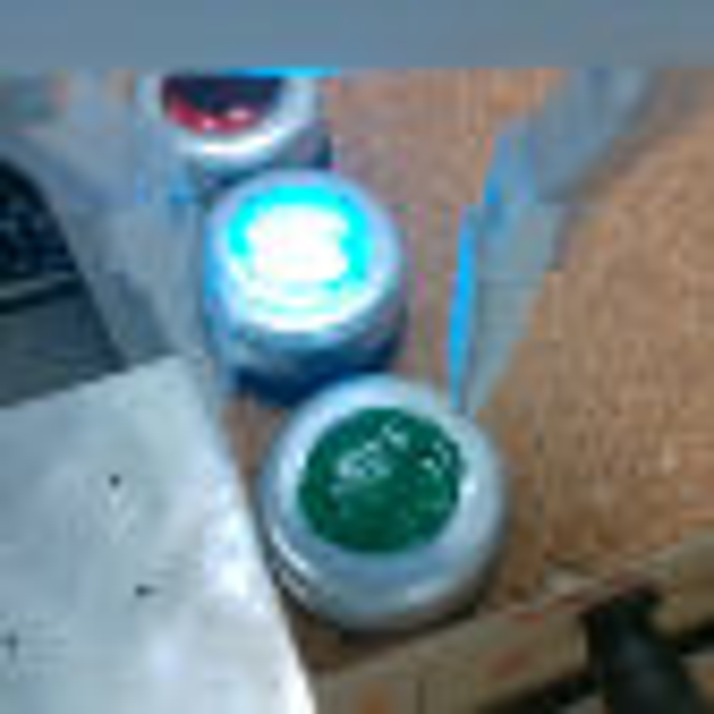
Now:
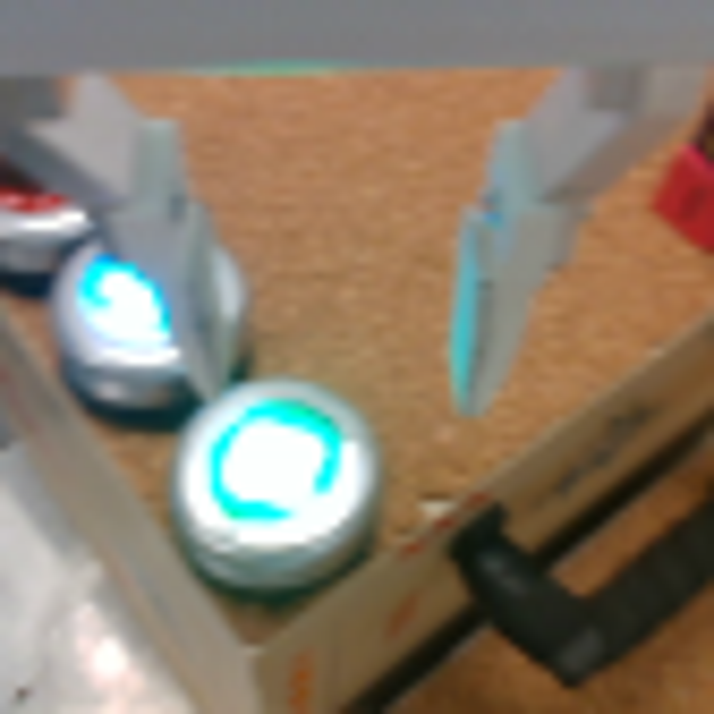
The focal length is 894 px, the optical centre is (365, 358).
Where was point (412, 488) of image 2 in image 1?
[545, 549]
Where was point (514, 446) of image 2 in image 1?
[687, 532]
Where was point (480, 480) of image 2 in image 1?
[632, 562]
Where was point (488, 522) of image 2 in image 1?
[635, 606]
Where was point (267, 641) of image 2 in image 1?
[328, 677]
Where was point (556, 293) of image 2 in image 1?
out of view
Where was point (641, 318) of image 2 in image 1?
out of view
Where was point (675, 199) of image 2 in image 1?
out of view
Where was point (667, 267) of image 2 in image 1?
out of view
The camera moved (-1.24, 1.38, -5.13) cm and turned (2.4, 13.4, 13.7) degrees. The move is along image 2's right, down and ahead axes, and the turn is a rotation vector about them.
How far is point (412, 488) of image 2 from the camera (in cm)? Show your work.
Match in image 1: (545, 549)
Lens distortion: small
Without the rotation = (545, 549) rotated by (-2.4, -13.4, -13.7) degrees = (380, 560)
Parallax in y = 560 - 488 = 72 px
Pixels from centre = 560 - 358 = 202 px
Depth = (focal length * move down - pixels from centre * move ahead) / parallax = (894 * 1.38 - 202 * (-5.13)) / 72 = (1233.72 - (-1036.26)) / 72 = 2269.98 / 72 = 31.5 cm
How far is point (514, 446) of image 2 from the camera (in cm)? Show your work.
Match in image 1: (687, 532)
Lens distortion: small
Without the rotation = (687, 532) rotated by (-2.4, -13.4, -13.7) degrees = (503, 506)
Parallax in y = 506 - 446 = 60 px
Pixels from centre = 506 - 358 = 148 px
Depth = (focal length * move down - pixels from centre * move ahead) / parallax = (894 * 1.38 - 148 * (-5.13)) / 60 = (1233.72 - (-759.24)) / 60 = 1992.96 / 60 = 33.2 cm
